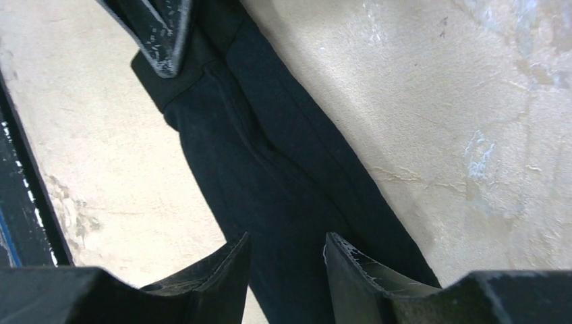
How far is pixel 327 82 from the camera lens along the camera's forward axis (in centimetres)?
17.0

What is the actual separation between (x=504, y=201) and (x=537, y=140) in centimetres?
3.3

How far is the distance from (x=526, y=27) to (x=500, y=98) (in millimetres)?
32

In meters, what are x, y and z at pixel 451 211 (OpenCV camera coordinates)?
(0.087, 0.025, 0.158)

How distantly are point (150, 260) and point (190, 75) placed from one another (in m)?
0.162

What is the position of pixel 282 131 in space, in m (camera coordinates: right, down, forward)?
(-0.005, -0.021, 0.176)

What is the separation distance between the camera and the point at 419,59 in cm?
15.1

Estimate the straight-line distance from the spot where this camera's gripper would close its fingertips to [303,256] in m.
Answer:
0.040

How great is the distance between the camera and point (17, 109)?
0.279m

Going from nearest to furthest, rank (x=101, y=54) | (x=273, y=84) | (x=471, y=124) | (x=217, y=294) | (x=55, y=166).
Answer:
(x=217, y=294), (x=471, y=124), (x=273, y=84), (x=101, y=54), (x=55, y=166)

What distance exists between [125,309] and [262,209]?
5.61 inches

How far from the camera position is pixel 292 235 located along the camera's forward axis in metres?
0.180

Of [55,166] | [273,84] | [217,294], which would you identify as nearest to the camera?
[217,294]

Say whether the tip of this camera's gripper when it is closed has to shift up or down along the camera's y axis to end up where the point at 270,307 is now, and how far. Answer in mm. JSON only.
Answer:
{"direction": "down", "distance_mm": 58}

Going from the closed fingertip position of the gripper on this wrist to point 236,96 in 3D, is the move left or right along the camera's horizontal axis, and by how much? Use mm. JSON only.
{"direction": "left", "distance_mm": 31}

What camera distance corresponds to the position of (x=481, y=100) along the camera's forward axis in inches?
5.68

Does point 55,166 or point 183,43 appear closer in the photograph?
point 183,43

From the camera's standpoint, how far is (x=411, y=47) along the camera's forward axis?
15.2 cm

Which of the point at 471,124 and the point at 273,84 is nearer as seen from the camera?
the point at 471,124

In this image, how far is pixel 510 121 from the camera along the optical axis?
0.142 metres

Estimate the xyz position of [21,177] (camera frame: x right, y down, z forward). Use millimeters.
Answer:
(-270, 11, 290)

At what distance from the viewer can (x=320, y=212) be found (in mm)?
172

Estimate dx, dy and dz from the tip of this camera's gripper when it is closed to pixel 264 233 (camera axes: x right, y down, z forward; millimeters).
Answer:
(-14, 7, 40)

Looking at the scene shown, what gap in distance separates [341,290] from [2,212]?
0.386 m

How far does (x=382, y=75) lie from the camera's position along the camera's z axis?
15.9 centimetres

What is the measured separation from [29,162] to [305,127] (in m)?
0.291

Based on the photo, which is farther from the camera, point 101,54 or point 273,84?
point 101,54
